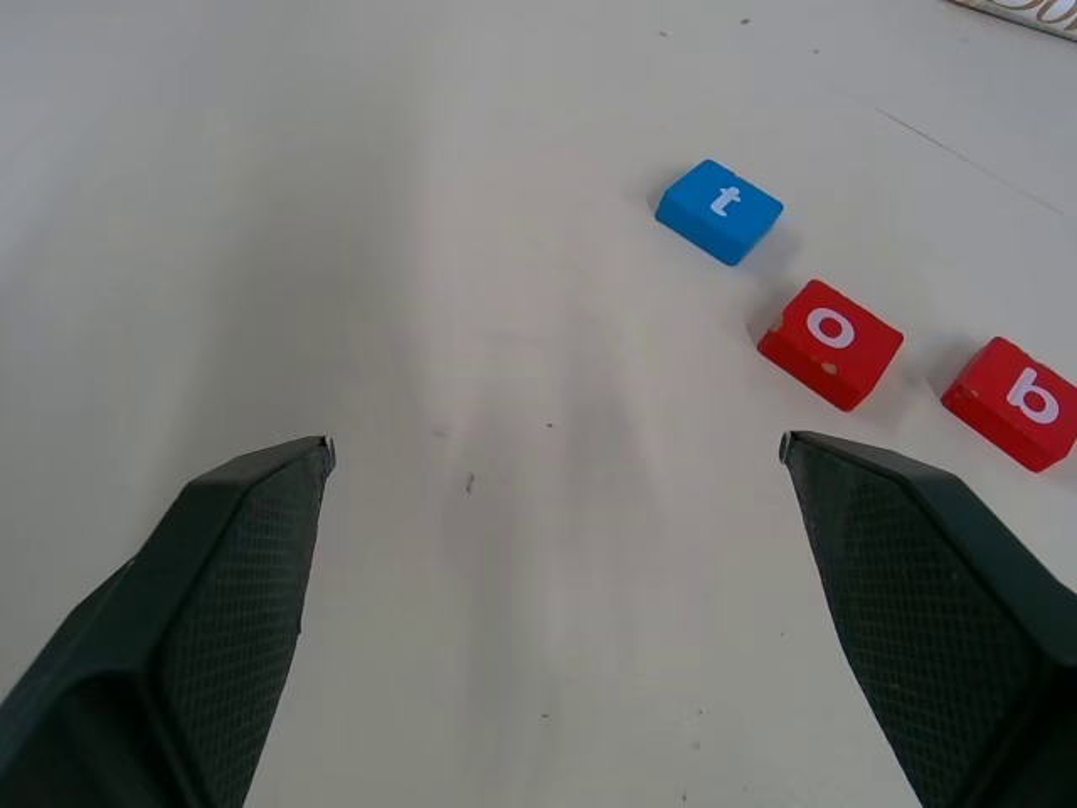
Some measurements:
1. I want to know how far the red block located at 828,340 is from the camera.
approximately 18.3 cm
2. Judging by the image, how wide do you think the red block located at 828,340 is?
approximately 3.1 cm
